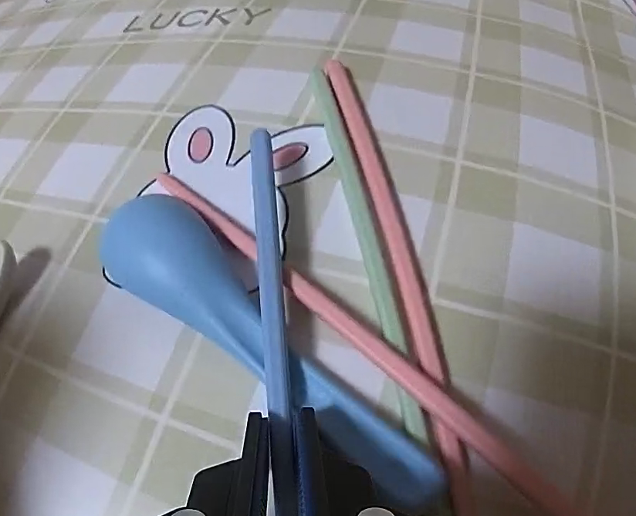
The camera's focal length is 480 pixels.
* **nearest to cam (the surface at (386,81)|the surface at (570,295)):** the surface at (570,295)
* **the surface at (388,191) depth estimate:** 6.7 inches
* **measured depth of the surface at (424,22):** 9.1 inches
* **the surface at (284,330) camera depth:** 5.4 inches
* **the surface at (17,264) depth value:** 6.6 inches
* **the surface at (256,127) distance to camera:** 7.6 inches
